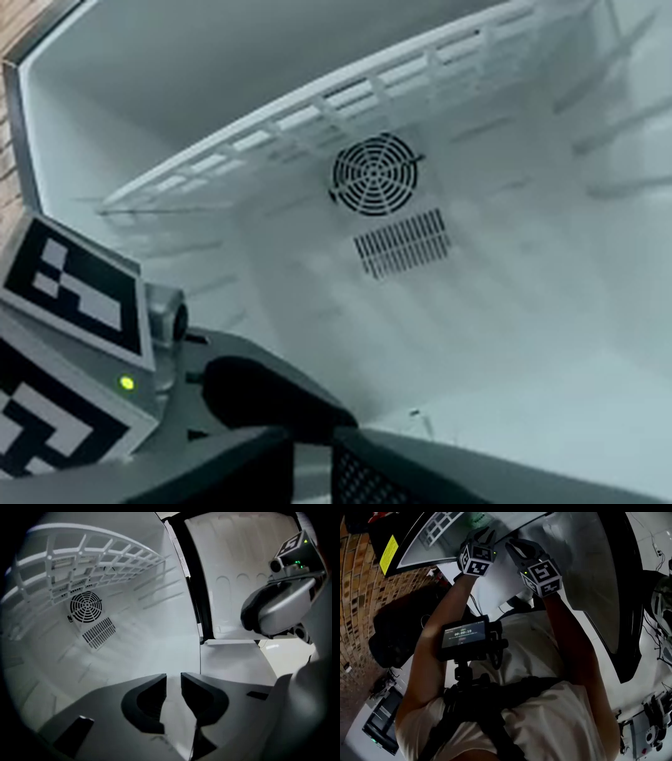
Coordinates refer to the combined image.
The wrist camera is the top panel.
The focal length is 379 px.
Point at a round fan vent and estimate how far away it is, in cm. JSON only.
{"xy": [372, 177], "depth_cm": 35.9}
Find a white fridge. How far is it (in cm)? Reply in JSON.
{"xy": [525, 326], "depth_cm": 32.9}
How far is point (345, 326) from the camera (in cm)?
38.8
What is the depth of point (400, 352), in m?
0.372
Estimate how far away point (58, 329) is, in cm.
10.5
